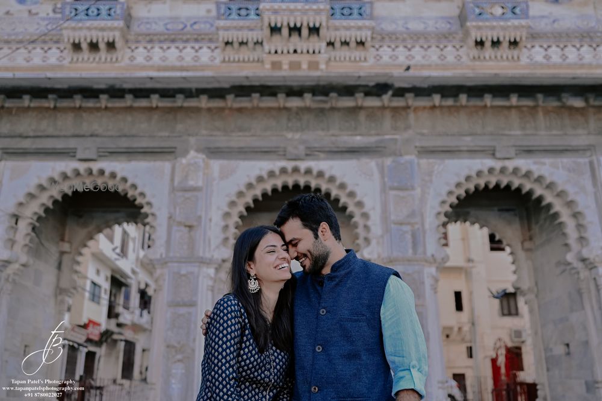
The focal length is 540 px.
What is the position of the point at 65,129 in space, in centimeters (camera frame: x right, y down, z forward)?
(-364, -110, 838)

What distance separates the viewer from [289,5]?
1010 cm

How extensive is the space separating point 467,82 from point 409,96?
2.80 ft

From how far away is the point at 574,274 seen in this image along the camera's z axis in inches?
317

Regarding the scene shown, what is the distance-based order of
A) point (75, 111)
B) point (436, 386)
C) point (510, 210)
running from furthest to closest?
point (510, 210) > point (75, 111) > point (436, 386)

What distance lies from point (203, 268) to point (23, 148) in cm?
342

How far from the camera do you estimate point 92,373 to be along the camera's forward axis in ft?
63.0

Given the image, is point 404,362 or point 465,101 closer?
point 404,362

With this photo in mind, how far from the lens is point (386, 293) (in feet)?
6.96

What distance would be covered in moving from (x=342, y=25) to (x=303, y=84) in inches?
119

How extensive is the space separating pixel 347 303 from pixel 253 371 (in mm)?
454

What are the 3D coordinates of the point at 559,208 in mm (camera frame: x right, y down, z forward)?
(3834, 125, 8031)

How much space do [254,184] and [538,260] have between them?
521cm

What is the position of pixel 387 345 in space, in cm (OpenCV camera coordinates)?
(32, 54, 203)

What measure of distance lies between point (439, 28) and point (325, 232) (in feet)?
30.6

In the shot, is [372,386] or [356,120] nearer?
[372,386]

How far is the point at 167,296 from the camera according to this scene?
7.51m

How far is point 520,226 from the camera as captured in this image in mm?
9930

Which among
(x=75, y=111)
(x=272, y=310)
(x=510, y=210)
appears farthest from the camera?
(x=510, y=210)

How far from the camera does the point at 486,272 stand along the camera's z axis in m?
19.8

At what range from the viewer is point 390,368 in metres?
2.08

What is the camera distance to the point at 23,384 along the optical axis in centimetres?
839
